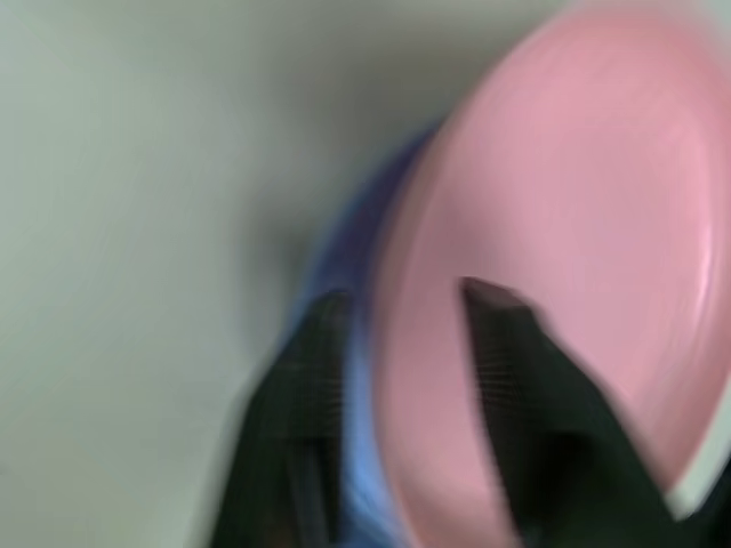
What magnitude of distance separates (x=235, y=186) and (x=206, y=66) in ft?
0.120

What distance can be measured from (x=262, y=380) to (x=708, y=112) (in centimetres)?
19.1

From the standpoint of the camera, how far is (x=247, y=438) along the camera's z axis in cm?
6.3

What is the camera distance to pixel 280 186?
14.7cm

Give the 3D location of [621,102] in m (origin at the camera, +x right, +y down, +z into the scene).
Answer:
(0.088, -0.057, 0.150)

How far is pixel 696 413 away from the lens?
0.195 metres

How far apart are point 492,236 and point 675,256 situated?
0.374 feet

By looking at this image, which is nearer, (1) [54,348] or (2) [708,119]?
(1) [54,348]

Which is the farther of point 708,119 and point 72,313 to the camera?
point 708,119

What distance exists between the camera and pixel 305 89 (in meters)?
0.149

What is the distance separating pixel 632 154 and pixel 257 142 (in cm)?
13.2

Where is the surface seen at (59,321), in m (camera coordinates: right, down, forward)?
(-0.083, 0.013, 0.124)

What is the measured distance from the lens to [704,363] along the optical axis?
7.73 inches

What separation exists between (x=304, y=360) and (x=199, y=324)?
0.261ft

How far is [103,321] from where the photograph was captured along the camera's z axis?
0.128 m

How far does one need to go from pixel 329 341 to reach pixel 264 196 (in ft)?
0.270

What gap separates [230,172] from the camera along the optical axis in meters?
0.141

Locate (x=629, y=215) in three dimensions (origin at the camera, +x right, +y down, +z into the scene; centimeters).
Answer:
(10.2, -2.2, 16.9)

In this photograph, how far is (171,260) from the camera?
0.136 m

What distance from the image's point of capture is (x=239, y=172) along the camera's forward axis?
142 mm

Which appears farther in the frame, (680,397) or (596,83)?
(680,397)
